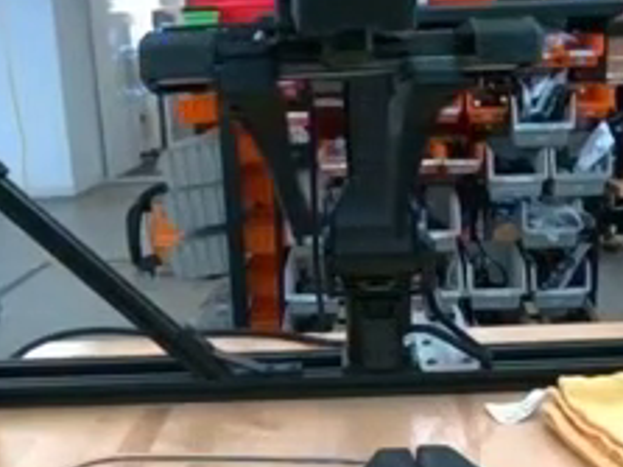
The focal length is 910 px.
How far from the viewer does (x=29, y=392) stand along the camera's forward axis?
676mm

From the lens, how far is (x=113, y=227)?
3475mm

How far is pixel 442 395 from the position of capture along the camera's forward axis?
2.158 ft

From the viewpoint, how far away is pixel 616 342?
0.705 meters

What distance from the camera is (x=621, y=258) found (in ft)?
9.701

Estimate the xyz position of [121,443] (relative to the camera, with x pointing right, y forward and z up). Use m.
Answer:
(-0.127, 0.600, -0.140)

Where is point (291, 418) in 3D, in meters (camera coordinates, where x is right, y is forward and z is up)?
(-0.014, 0.631, -0.129)

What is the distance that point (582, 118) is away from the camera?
169.9 centimetres

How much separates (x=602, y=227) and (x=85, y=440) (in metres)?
1.534

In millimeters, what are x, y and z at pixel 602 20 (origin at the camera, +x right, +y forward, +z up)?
(560, 1812, 405)

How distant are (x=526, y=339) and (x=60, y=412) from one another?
0.363 meters

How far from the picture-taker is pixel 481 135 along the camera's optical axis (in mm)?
1711

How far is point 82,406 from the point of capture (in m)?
0.666

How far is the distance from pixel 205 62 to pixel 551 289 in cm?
147.6

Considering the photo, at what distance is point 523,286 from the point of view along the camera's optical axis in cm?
177.8
